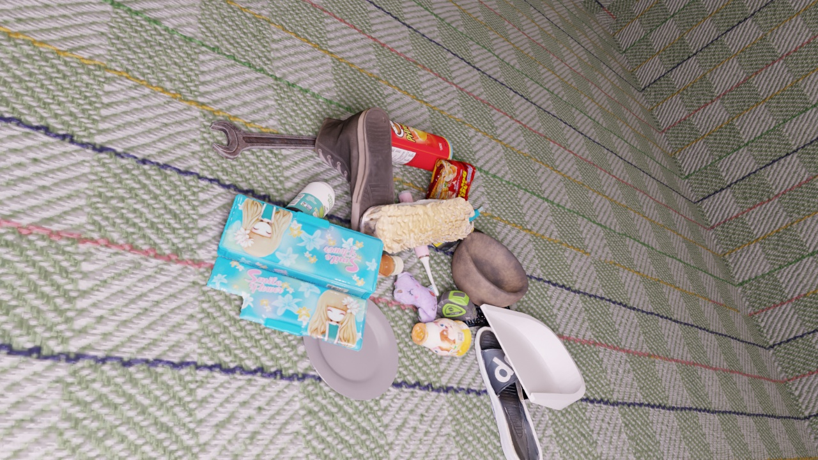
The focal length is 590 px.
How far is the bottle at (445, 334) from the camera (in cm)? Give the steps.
Edge pixels: (411, 331), (471, 341)
Physical span: about 10.4 cm
Apparent span = sqrt((471 - 411)^2 + (341 - 331)^2) = 61 px
Distance = focal length * physical span / apparent span = 590 * 10.4 / 61 = 100.6 cm
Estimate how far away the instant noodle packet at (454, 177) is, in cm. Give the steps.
Edge pixels: (431, 177), (474, 176)
Physical span: about 9.1 cm
Apparent span = sqrt((474 - 431)^2 + (177 - 176)^2) = 43 px
Distance = focal length * physical span / apparent span = 590 * 9.1 / 43 = 124.9 cm
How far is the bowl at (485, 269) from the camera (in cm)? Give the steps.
Edge pixels: (457, 244), (518, 300)
Physical span: about 16.2 cm
Apparent span = sqrt((518 - 457)^2 + (300 - 244)^2) = 83 px
Distance = focal length * physical span / apparent span = 590 * 16.2 / 83 = 115.2 cm
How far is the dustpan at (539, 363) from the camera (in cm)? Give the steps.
Edge pixels: (505, 308), (561, 410)
Physical span: about 21.8 cm
Apparent span = sqrt((561 - 505)^2 + (410 - 308)^2) = 116 px
Distance = focal length * physical span / apparent span = 590 * 21.8 / 116 = 110.9 cm
